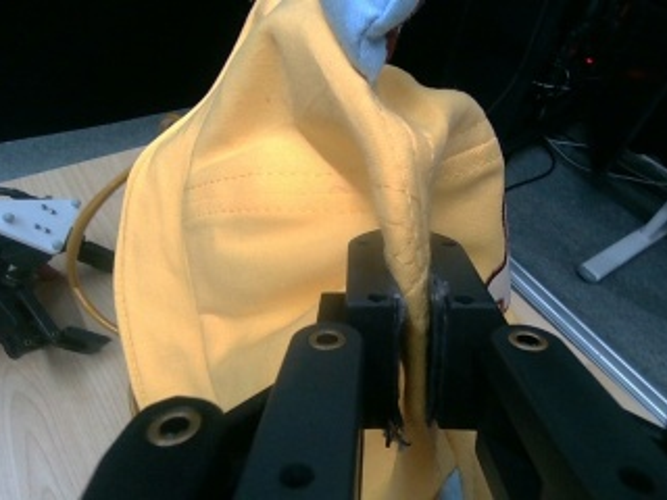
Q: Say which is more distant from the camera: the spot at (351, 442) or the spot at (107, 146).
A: The spot at (107, 146)
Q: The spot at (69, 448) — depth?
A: 0.364 metres
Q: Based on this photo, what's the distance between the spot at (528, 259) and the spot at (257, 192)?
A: 1.437 metres
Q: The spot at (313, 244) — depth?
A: 0.139 metres
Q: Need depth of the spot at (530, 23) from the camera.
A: 1.227 metres
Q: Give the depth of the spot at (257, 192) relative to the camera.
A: 0.148 metres
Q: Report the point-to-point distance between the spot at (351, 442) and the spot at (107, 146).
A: 1.548 metres
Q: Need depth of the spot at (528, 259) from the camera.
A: 1.427 metres
